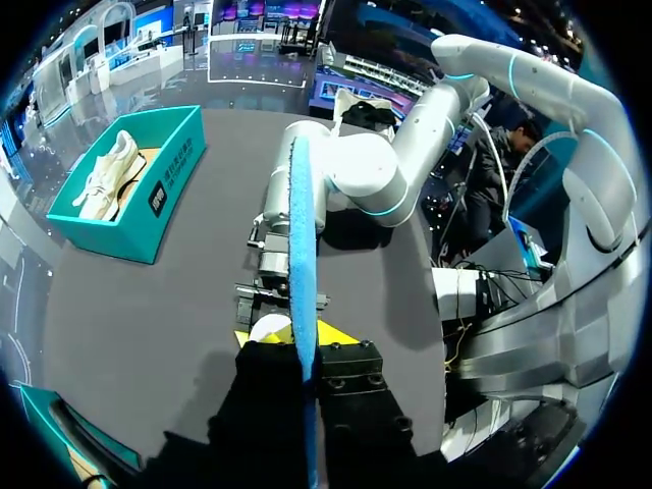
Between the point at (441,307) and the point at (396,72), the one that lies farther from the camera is the point at (396,72).
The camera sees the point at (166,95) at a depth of 220.4 cm.
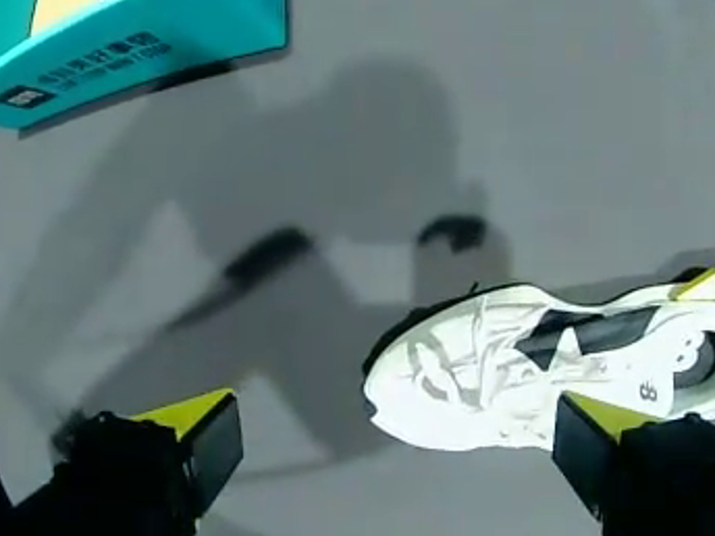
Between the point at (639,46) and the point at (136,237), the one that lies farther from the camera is the point at (136,237).
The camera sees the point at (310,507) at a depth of 37.4 cm.
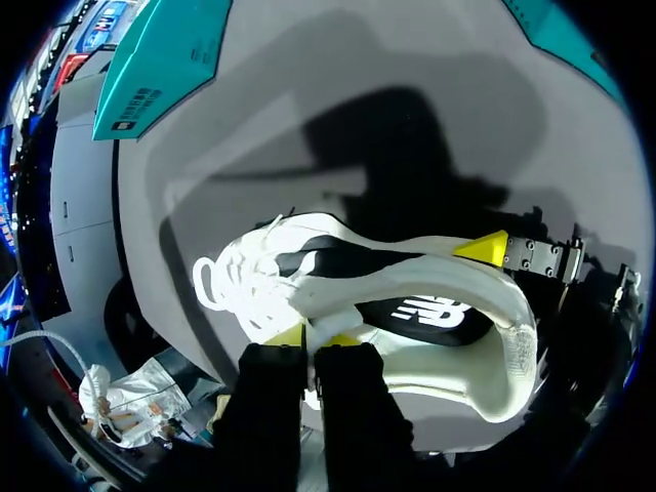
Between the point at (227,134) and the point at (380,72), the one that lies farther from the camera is the point at (227,134).
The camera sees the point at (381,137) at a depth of 16.2 cm.
